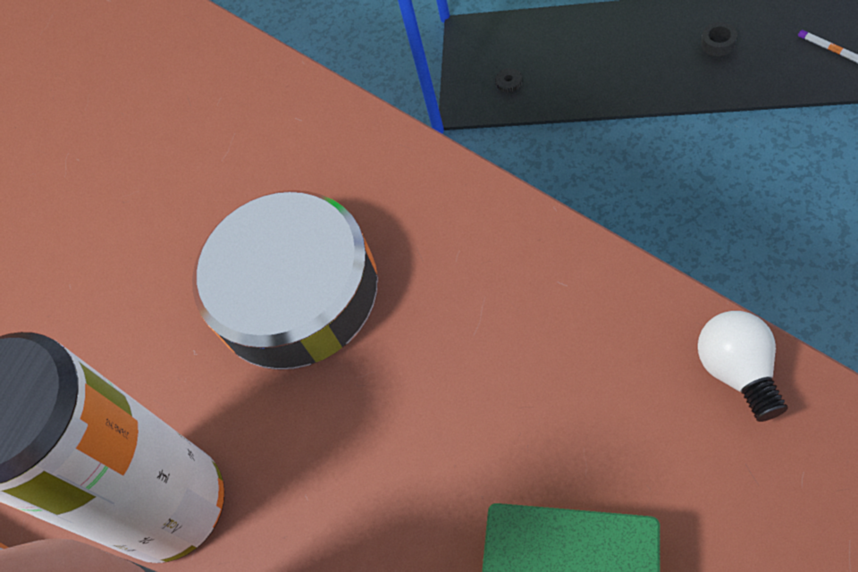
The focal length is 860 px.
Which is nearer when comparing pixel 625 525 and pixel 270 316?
pixel 625 525

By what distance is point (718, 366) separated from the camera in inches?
13.99

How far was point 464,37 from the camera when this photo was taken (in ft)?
4.484

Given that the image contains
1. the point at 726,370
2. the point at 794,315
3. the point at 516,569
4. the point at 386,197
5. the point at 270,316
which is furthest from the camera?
the point at 794,315

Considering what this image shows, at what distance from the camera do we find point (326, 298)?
387 mm

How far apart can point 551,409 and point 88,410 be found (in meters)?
0.195

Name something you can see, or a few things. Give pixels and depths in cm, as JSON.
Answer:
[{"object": "can", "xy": [98, 457], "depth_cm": 28.9}]

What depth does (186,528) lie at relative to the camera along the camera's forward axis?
0.358 metres

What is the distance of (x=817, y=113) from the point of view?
1.195 metres

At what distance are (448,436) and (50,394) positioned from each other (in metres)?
0.174

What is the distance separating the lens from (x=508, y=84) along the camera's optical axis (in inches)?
51.00

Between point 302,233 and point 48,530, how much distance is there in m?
0.180

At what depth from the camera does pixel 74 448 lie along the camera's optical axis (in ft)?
0.908

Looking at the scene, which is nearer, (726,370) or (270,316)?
(726,370)

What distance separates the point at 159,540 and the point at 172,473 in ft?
0.112

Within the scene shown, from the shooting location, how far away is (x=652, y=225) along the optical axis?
115.7 cm

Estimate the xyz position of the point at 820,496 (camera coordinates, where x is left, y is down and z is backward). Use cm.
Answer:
(-15.8, 8.5, -34.5)

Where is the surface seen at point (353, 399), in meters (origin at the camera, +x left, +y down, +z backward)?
(0.035, 0.053, -0.400)
